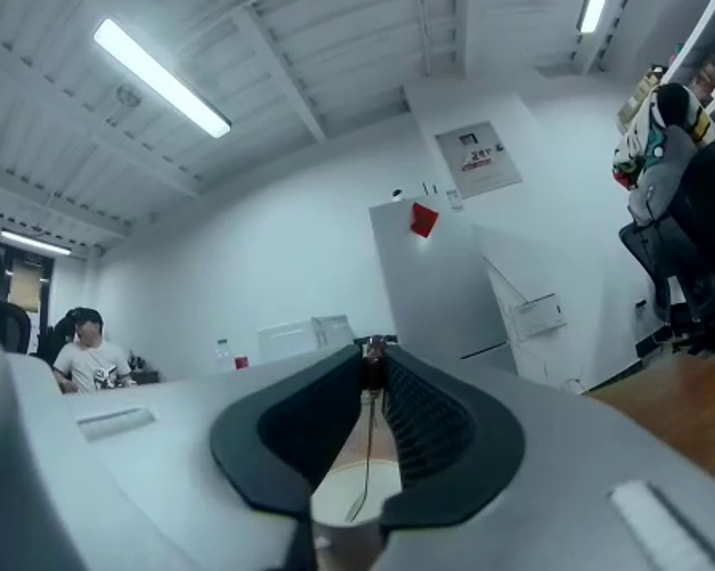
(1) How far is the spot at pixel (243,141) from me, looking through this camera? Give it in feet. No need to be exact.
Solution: about 7 feet
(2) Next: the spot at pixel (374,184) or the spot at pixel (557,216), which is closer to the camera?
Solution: the spot at pixel (557,216)
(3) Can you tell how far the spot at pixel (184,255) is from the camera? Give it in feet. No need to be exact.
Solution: about 8 feet
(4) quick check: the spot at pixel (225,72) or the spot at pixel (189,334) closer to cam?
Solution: the spot at pixel (225,72)
